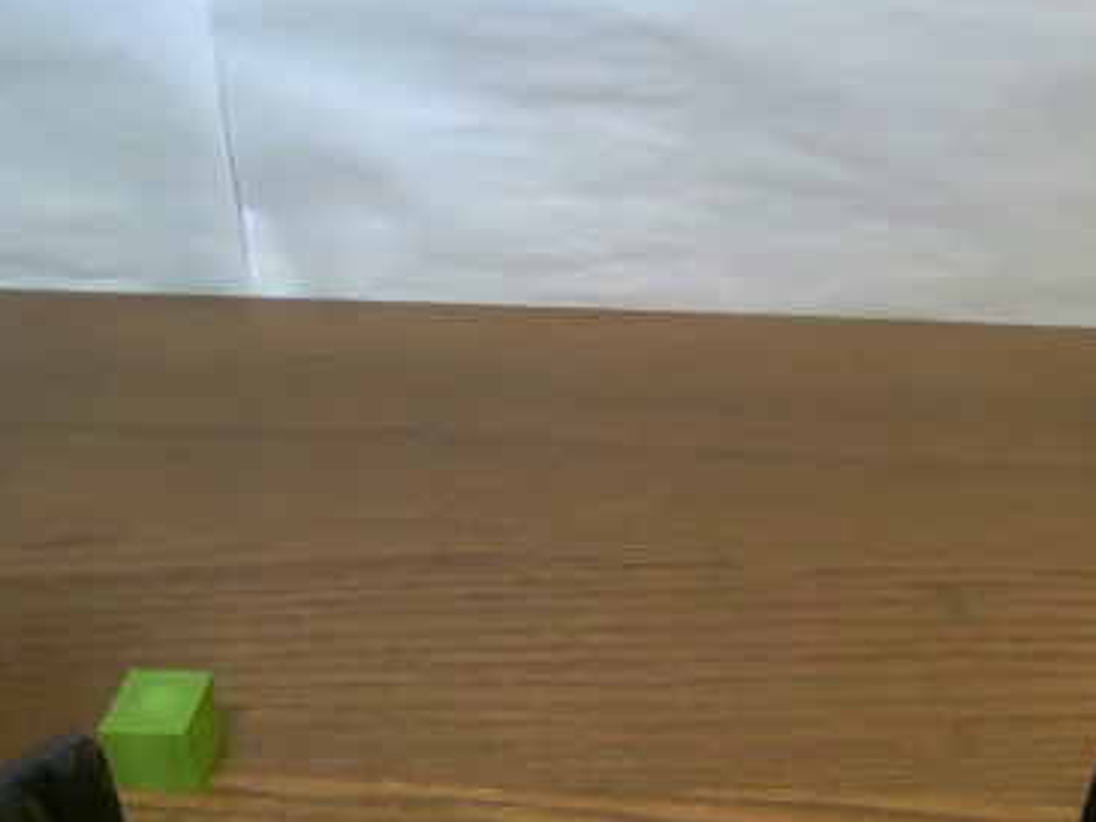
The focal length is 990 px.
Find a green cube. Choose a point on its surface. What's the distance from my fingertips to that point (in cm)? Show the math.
Where the fingertips would meet: at (597, 795), depth ~ 9.9 cm
Green cube: at (161, 730), depth ~ 29.5 cm
Ahead = object depth - fingertip depth = 29.5 - 9.9 = 19.6 cm
Right of the fingertips ~ -13.0 cm
Down from the fingertips ~ 4.1 cm
Straight-line distance = sqrt(ahead**2 + right**2 + down**2) = sqrt(19.6**2 + (-13.0)**2 + 4.1**2) = 23.9 cm
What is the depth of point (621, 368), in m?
0.56
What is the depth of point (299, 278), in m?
0.63
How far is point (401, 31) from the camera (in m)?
0.55
